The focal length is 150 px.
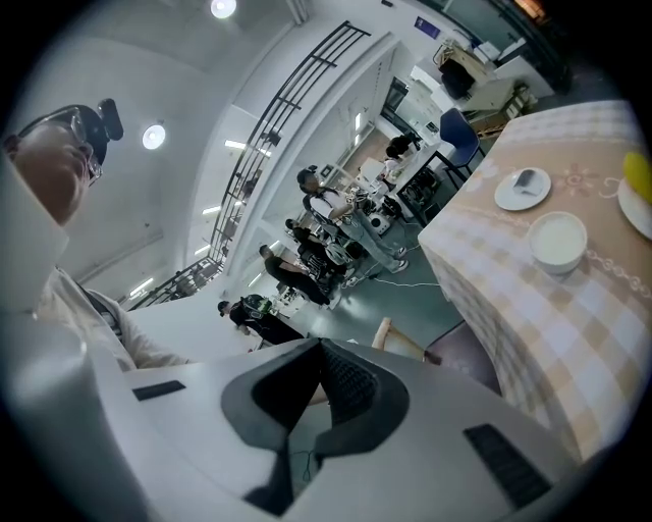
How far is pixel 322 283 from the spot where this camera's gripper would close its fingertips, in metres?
3.07

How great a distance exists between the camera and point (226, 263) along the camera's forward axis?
419.0 cm

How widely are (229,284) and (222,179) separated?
131.89 inches

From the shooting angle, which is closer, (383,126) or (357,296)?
(357,296)

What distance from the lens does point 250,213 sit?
3.31 meters

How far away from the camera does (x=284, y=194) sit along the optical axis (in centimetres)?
350.5

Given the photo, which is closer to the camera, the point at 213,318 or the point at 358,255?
the point at 213,318

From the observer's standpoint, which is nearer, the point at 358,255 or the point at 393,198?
the point at 393,198

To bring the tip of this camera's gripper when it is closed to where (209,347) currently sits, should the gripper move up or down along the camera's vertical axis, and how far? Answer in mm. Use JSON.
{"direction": "down", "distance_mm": 1191}

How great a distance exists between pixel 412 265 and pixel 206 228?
633.0 cm

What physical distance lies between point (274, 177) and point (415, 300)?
10.699 feet

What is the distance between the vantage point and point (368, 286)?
7.004ft

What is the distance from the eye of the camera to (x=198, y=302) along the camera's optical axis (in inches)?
86.42

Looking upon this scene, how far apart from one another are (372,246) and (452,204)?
125.4cm

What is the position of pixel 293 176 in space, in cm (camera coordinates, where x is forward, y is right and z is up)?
(323.1, -64.7, 196.5)

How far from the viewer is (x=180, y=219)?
372.0cm

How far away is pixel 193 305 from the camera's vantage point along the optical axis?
2.10 m

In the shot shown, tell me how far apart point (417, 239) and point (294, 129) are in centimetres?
283.9

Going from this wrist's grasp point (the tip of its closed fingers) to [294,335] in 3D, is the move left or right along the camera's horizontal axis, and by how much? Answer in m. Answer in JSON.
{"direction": "left", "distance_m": 0.409}

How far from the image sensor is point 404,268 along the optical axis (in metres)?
1.65

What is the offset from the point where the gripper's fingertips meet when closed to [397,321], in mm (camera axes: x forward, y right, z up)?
(1165, 691, -479)

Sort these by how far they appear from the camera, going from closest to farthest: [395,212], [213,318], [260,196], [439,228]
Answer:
1. [439,228]
2. [213,318]
3. [395,212]
4. [260,196]

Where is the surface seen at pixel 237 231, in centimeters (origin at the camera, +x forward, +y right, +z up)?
(361.4, -214.6, 79.1)

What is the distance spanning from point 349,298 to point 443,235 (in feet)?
6.91

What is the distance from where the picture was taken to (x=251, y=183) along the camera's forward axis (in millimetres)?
3316

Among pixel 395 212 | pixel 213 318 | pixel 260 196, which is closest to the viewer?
pixel 213 318

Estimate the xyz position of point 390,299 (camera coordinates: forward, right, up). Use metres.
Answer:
(1.557, 0.734, -0.389)
